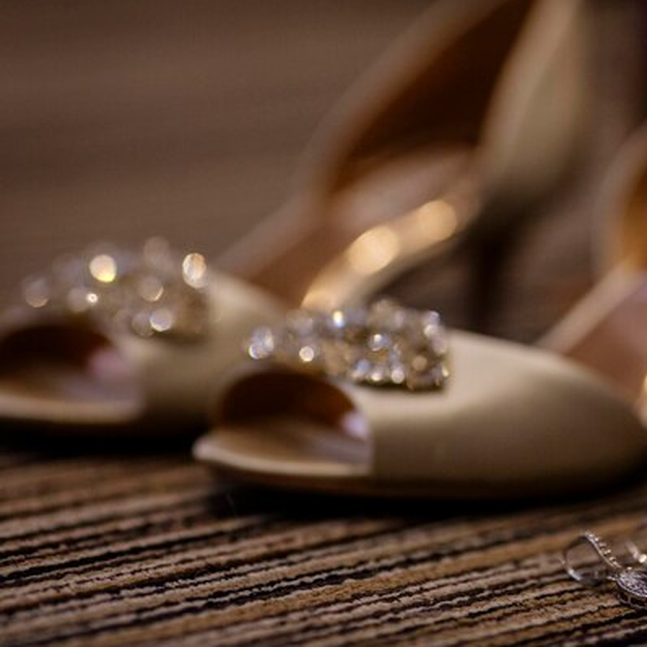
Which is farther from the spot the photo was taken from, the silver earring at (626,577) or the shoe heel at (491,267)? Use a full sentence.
Of the two, the silver earring at (626,577) and the shoe heel at (491,267), the farther is the shoe heel.
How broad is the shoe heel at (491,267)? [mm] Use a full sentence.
The real-world width of the shoe heel at (491,267) is close to 12 mm.
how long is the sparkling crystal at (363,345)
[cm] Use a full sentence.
From one end to the other, the sparkling crystal at (363,345) is roughly 4.8 cm.
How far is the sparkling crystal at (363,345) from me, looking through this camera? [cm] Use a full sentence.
The sparkling crystal at (363,345) has a depth from the camera of 54.9 cm.
